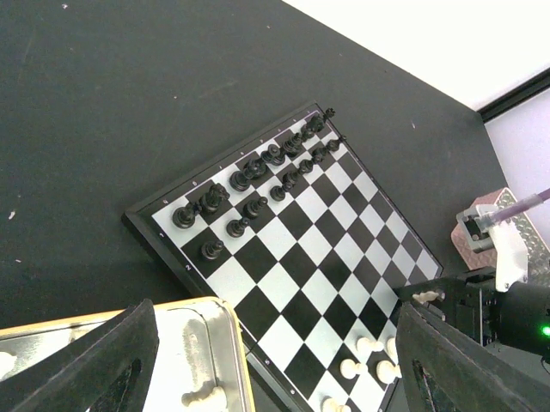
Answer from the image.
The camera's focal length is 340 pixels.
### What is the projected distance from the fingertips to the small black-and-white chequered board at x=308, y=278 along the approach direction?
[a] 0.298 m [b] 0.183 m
b

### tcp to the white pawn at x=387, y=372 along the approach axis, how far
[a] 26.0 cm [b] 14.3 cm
b

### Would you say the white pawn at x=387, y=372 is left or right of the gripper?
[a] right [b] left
a

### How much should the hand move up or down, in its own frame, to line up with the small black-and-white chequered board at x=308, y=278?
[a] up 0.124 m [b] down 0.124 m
b

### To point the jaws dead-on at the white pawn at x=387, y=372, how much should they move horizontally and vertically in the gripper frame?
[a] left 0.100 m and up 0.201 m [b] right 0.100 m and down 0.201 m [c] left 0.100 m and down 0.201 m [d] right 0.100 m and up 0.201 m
b

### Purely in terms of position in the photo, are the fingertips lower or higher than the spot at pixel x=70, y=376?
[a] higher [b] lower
a

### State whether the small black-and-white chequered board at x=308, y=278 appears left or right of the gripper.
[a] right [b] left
a

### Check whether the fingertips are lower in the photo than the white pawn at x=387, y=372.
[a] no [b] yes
a

